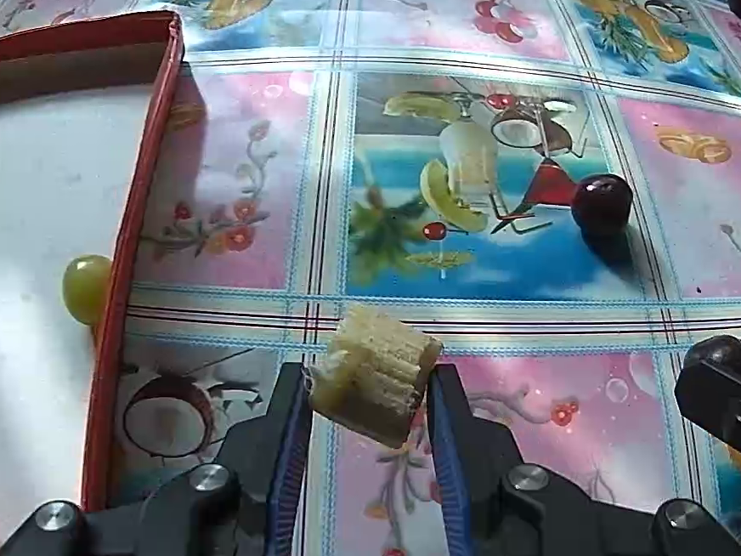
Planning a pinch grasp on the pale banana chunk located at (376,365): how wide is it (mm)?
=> The pale banana chunk located at (376,365) is approximately 23 millimetres in width.
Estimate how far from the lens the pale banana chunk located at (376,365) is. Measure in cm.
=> The pale banana chunk located at (376,365) appears at a camera distance of 11.3 centimetres.
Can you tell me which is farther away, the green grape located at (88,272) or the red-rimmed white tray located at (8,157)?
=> Looking at the green grape located at (88,272) and the red-rimmed white tray located at (8,157), the one further back is the red-rimmed white tray.
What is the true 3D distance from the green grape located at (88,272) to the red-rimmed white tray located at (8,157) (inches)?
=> As the crow flies, the green grape located at (88,272) to the red-rimmed white tray located at (8,157) is 4.6 inches.
